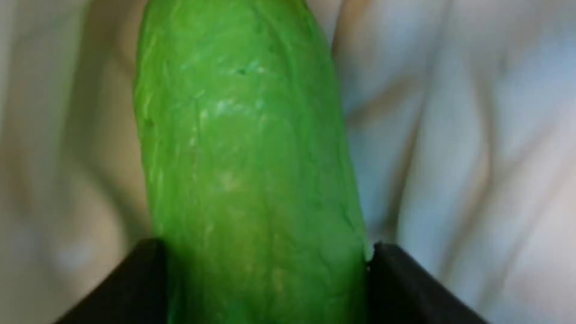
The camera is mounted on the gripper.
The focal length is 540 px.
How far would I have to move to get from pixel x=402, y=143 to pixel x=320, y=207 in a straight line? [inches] They're about 2.4in apart.
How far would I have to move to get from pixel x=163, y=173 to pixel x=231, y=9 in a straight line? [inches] They're about 1.4in apart.
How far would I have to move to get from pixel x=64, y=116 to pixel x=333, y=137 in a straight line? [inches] They're about 2.5in apart.
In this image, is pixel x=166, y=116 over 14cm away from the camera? no
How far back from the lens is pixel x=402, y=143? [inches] 6.1in or so.
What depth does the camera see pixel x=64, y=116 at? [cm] Roughly 12.5cm from the viewpoint.
